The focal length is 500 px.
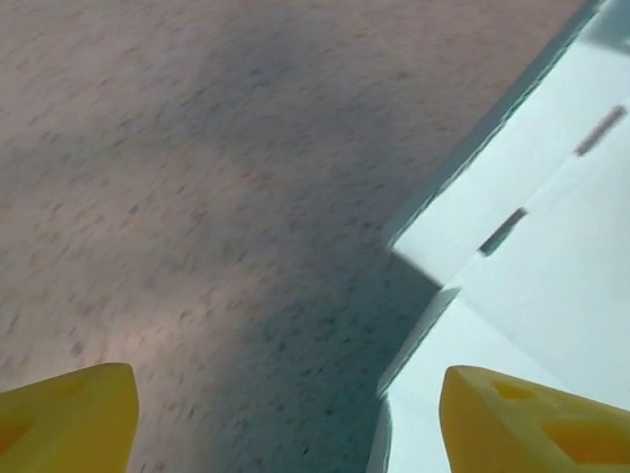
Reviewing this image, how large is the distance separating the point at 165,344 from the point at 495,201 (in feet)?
0.452

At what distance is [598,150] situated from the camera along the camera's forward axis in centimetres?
17.4

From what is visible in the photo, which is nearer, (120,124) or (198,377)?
(198,377)

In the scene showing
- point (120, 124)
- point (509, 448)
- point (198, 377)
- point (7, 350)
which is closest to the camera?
point (509, 448)

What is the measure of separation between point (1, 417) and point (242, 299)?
156mm

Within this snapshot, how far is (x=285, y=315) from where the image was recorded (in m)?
0.233

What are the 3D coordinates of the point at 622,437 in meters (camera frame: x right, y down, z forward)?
(0.041, 0.027, 0.071)

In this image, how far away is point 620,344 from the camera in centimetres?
22.9

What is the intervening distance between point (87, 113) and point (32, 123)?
24mm

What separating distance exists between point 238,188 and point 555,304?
0.147m

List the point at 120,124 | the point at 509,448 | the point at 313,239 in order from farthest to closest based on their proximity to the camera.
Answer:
the point at 313,239 → the point at 120,124 → the point at 509,448

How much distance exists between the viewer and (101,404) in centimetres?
7.7

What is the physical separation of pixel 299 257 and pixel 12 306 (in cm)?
12.6

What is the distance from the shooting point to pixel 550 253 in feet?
0.620

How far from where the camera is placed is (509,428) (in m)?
0.070

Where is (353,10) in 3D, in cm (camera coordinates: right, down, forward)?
(2.6, -15.4, 33.3)

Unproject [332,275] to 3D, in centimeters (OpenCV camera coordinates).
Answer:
(0.9, 1.9, 25.2)

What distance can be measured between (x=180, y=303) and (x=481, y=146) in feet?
0.444

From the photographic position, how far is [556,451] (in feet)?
0.213

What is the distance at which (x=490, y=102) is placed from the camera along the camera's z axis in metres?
0.363

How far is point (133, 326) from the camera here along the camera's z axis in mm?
200

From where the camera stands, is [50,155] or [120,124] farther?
[120,124]

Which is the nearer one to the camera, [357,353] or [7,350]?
[7,350]
